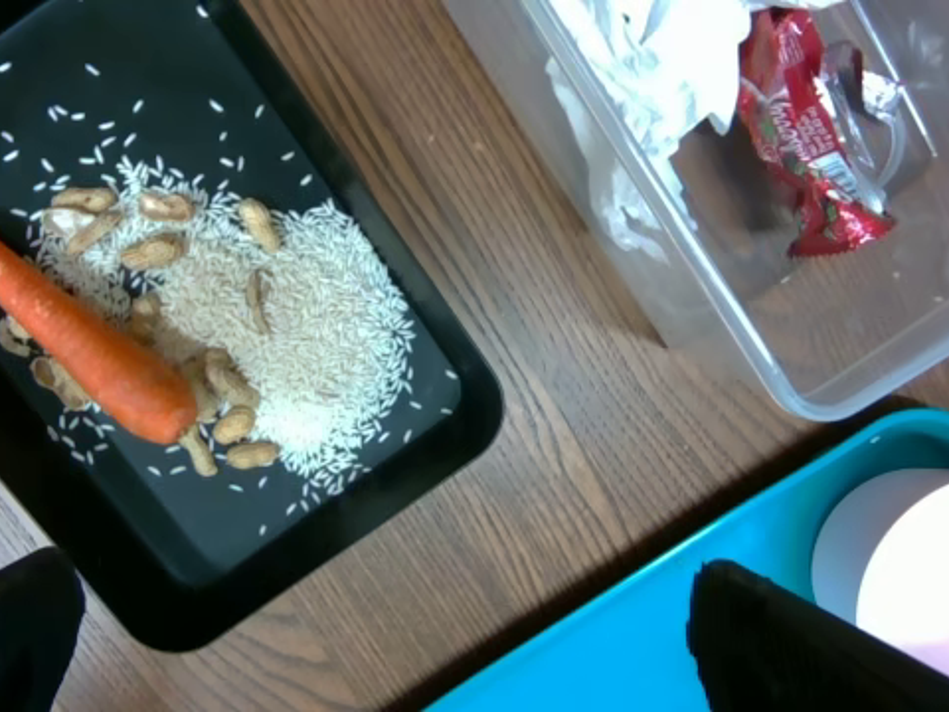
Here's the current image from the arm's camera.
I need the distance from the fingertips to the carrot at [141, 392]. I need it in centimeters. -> 19.6 centimetres
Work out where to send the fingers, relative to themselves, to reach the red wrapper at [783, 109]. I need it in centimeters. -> right by 15.7 centimetres; up by 5.0 centimetres; forward by 20.0 centimetres
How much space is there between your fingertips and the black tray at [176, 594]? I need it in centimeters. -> 24.4 centimetres
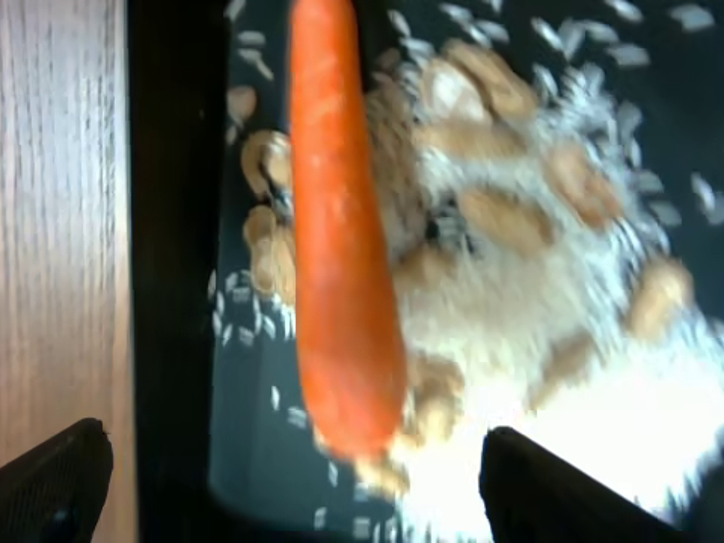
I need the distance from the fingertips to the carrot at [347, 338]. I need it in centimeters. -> 4.1 centimetres
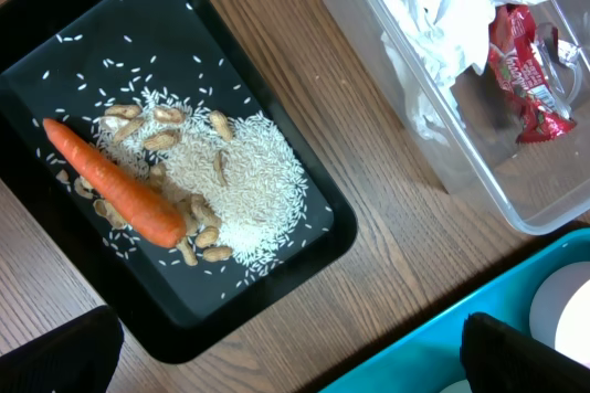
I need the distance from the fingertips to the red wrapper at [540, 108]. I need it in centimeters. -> 24.5 centimetres
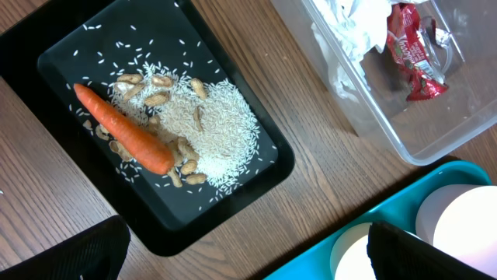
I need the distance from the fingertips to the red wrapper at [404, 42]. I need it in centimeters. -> 26.0 centimetres
